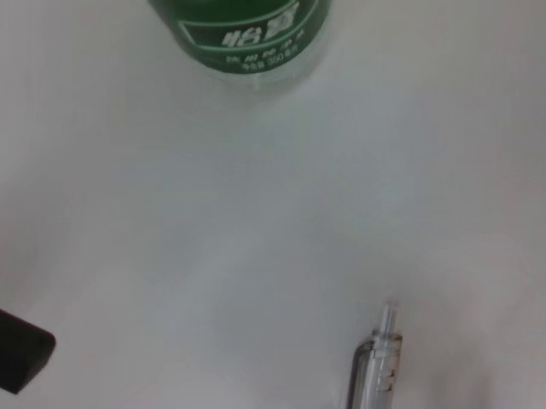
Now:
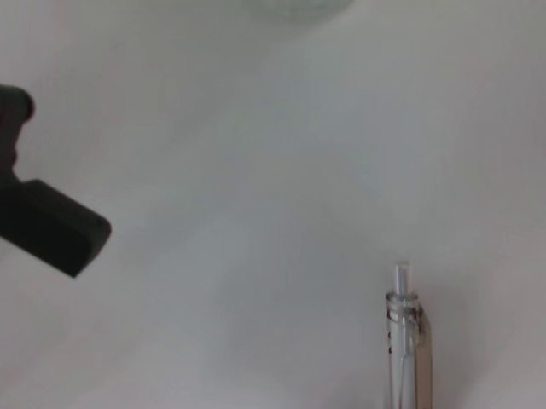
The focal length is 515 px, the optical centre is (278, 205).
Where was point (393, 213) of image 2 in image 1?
[373, 261]
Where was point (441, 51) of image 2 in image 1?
[402, 107]
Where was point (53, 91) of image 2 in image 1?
[54, 177]
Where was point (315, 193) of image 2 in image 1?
[298, 249]
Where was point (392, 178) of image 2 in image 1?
[369, 228]
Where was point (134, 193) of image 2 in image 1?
[133, 264]
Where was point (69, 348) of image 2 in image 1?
out of view
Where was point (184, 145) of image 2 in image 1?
[175, 215]
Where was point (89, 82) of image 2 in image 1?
[85, 166]
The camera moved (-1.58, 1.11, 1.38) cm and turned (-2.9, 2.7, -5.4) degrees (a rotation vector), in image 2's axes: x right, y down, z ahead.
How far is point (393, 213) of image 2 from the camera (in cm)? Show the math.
Same point in image 1: (373, 261)
Lens distortion: small
Without the rotation = (373, 261) rotated by (2.9, -2.7, 5.4) degrees = (343, 242)
Shift in x = 343 − 393 = -50 px
Pixels from centre = 343 − 278 = 65 px
Depth = (focal length × move right − pixels from centre × move ahead) / shift = (515 × (-1.58) − 65 × 1.38) / (-50) = (-813.7 − 89.7) / (-50) = -903.4 / (-50) = 18.1 cm
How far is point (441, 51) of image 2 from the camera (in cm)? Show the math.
Same point in image 1: (402, 107)
Lens distortion: small
Without the rotation = (402, 107) rotated by (2.9, -2.7, 5.4) degrees = (388, 92)
Shift in x = 388 − 441 = -53 px
Pixels from centre = 388 − 278 = 110 px
Depth = (focal length × move right − pixels from centre × move ahead) / shift = (515 × (-1.58) − 110 × 1.38) / (-53) = (-813.7 − 151.8) / (-53) = -965.5 / (-53) = 18.2 cm
